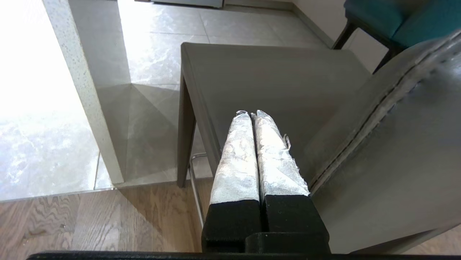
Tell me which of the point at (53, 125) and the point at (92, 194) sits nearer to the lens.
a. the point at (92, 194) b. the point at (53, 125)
a

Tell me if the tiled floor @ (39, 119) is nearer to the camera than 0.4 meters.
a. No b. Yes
a

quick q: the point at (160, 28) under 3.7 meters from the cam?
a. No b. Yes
b

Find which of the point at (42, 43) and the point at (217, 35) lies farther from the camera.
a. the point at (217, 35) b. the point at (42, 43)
a

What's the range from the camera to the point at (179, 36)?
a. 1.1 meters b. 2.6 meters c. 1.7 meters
c

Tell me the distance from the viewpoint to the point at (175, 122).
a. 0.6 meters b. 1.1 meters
b

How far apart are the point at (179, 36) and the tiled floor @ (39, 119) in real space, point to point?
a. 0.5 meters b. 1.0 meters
b

